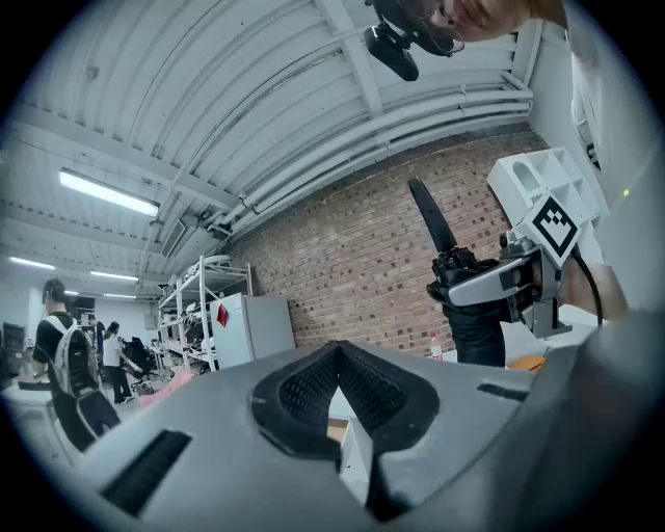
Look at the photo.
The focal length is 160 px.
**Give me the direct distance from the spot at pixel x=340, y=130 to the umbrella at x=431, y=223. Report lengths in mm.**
roughly 1841 mm

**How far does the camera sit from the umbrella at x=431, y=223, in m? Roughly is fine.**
roughly 0.20 m

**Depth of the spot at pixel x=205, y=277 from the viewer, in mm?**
roughly 1470 mm

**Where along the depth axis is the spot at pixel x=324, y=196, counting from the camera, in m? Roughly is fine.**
roughly 1.64 m

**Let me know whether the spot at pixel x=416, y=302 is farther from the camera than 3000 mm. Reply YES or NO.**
NO

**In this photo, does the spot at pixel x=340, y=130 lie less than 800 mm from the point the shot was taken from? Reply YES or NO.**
NO

